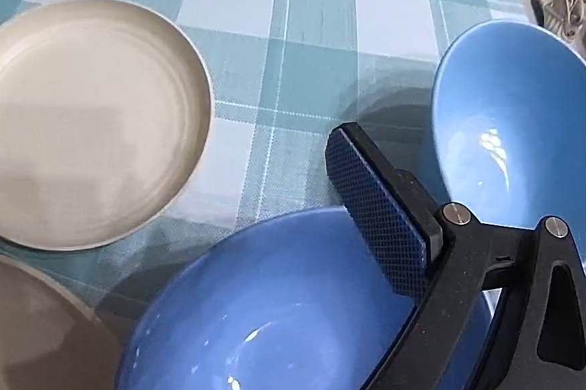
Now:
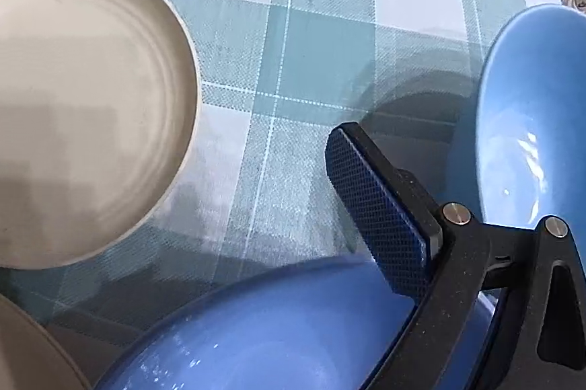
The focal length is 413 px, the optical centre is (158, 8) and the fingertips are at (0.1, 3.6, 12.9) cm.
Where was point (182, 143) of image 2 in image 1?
[197, 150]
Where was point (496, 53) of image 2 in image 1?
[447, 62]
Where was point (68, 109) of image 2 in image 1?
[99, 122]
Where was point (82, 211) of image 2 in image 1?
[112, 204]
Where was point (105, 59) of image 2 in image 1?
[132, 82]
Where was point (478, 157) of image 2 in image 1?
[439, 154]
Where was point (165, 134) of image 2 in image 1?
[183, 143]
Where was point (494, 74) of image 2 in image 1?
[449, 81]
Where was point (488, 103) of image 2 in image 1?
[444, 108]
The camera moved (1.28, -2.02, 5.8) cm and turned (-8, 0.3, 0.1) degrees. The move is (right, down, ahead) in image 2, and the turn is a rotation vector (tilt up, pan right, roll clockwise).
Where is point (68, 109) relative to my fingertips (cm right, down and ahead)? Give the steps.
Same point in image 1: (99, 122)
Lens distortion: small
With the camera's turn undone = (99, 122) rotated by (8, -0.3, -0.1) degrees = (99, 62)
Parallax in y = 62 - 109 = -47 px
Pixels from centre = 62 - 8 = 54 px
Depth = (focal length * move down - pixels from centre * move ahead) / parallax = (413 * (-2.02) - 54 * 5.8) / (-47) = (-834.26 - 313.2) / (-47) = -1147.46 / (-47) = 24.4 cm
Right of the camera: about -5.6 cm
Down from the camera: about 6.2 cm
Offset = (right, down, depth) - fingertips = (-5.6, 6.2, 24.4) - (0.1, 3.6, 12.9) = (-5.7, 2.6, 11.5) cm
Is that point where the fingertips would close? no
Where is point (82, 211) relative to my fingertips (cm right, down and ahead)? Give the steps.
Same point in image 1: (112, 204)
Lens distortion: significant, but it mostly cancels in the depth
With the camera's turn undone = (112, 204) rotated by (8, -0.3, -0.1) degrees = (113, 137)
Parallax in y = 137 - 211 = -74 px
Pixels from centre = 137 - 8 = 129 px
Depth = (focal length * move down - pixels from centre * move ahead) / parallax = (413 * (-2.02) - 129 * 5.8) / (-74) = (-834.26 - 748.2) / (-74) = -1582.46 / (-74) = 21.4 cm
Right of the camera: about -4.4 cm
Down from the camera: about 11.7 cm
Offset = (right, down, depth) - fingertips = (-4.4, 11.7, 21.4) - (0.1, 3.6, 12.9) = (-4.5, 8.1, 8.5) cm
Is that point where the fingertips would close? no
